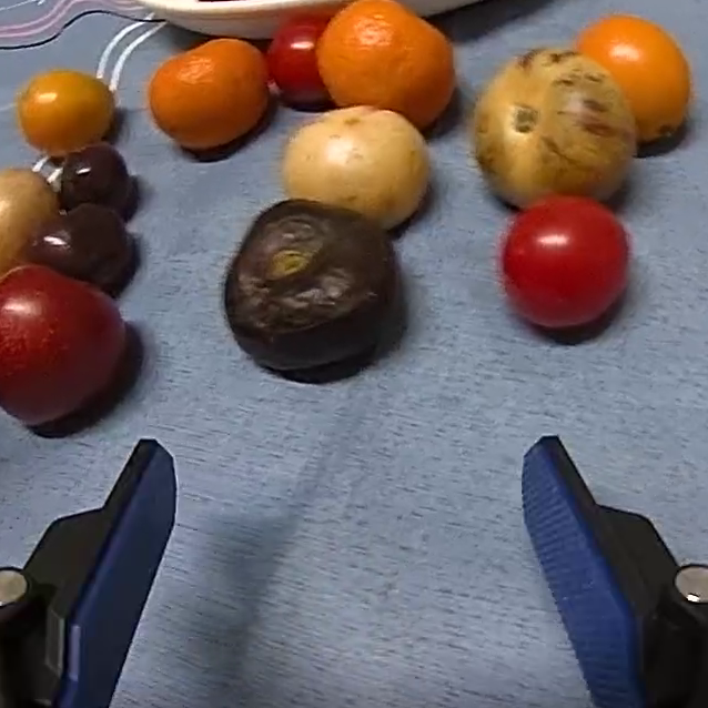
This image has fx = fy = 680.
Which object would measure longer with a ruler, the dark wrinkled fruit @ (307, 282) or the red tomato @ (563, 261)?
dark wrinkled fruit
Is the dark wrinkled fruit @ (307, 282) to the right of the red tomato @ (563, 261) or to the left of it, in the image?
left
